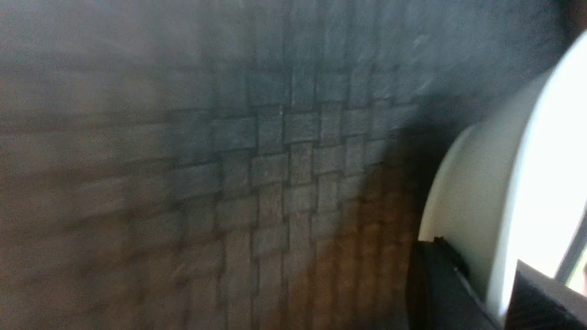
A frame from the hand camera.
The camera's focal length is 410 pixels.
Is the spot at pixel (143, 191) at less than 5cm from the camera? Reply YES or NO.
NO

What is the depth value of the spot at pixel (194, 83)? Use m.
0.093m

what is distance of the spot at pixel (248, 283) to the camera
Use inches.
4.5in

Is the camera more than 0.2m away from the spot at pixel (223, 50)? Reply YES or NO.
NO

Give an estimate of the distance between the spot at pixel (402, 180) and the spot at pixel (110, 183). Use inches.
3.8in

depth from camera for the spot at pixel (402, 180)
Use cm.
14.6cm

